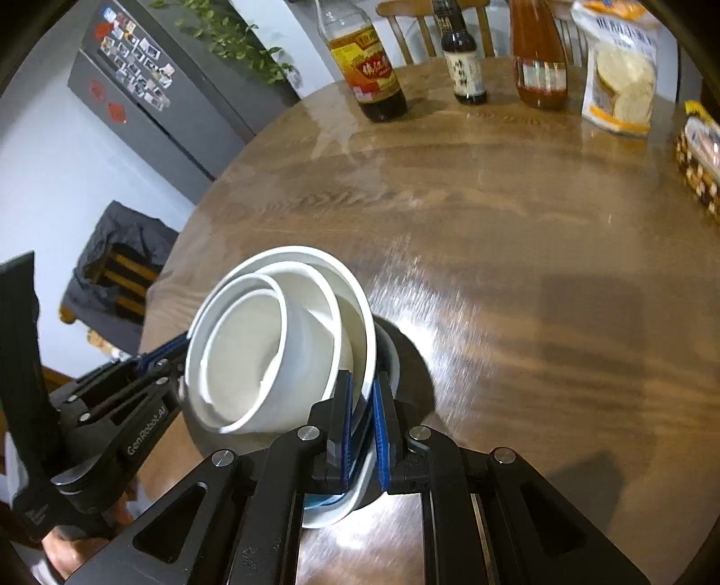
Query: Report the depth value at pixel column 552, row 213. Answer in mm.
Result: 174 millimetres
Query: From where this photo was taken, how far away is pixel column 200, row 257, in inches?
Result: 13.7 inches
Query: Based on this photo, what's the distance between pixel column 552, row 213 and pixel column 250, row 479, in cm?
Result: 25.1 centimetres
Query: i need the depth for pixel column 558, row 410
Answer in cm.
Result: 12.6 centimetres
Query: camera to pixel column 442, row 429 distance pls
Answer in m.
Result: 0.152 metres
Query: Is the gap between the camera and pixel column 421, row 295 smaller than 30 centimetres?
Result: yes
